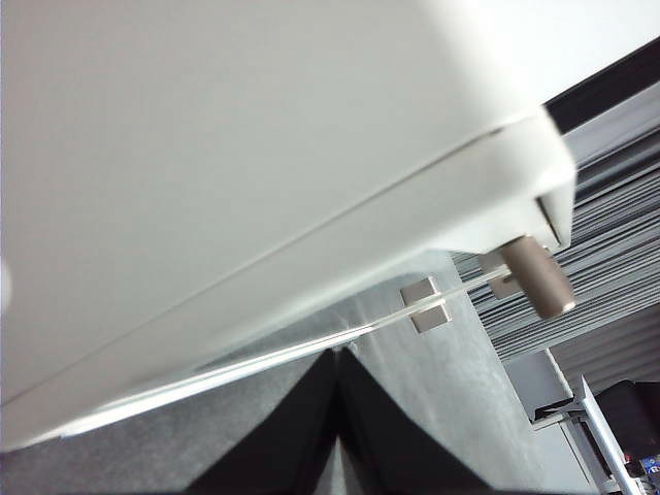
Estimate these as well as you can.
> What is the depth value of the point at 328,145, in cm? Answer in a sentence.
Along the camera's viewing axis, the point at 328,145 is 9.9 cm out.
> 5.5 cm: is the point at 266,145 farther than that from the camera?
yes
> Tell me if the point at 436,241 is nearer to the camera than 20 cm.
yes
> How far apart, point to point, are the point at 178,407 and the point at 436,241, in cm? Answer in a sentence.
As the crow flies, the point at 178,407 to the point at 436,241 is 20.5 cm.
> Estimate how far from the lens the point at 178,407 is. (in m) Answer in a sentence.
The depth of the point at 178,407 is 0.249 m.
